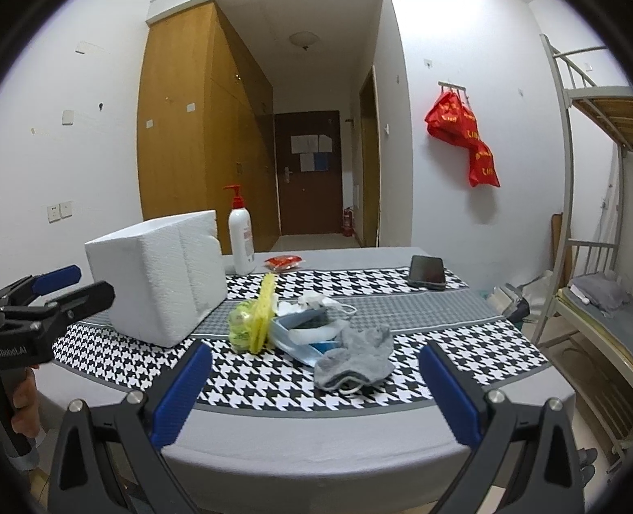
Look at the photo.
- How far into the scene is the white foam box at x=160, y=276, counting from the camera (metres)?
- 0.269m
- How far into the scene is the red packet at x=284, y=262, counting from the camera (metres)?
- 0.549m
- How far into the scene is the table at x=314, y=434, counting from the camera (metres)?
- 0.177m
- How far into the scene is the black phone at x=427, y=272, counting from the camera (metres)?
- 0.485m
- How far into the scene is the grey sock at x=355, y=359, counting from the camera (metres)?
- 0.242m
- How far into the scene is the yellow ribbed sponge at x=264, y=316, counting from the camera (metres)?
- 0.278m
